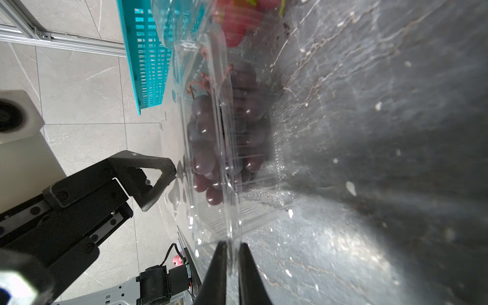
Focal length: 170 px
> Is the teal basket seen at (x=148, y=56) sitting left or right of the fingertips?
left
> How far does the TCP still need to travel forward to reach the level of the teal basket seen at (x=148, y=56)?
21.8 centimetres
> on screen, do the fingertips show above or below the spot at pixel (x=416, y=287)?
above
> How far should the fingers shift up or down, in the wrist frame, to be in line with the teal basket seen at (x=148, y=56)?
up by 9.4 centimetres
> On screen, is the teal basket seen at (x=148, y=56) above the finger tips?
yes
